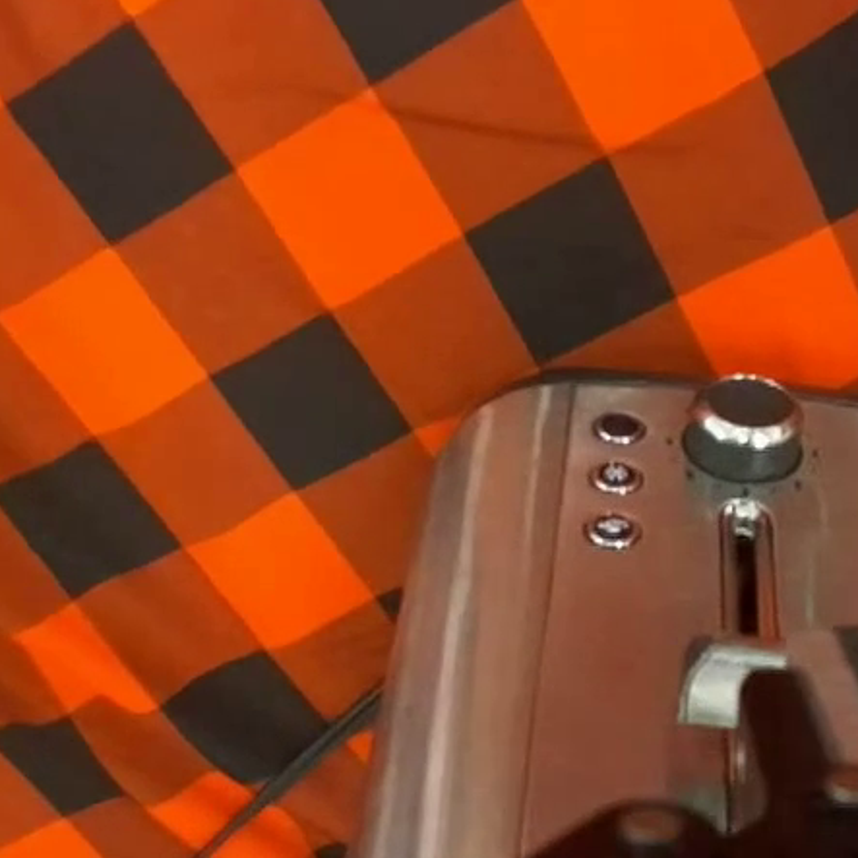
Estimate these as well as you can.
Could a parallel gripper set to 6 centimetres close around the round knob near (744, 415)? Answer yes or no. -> yes
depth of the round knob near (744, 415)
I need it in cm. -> around 33 centimetres
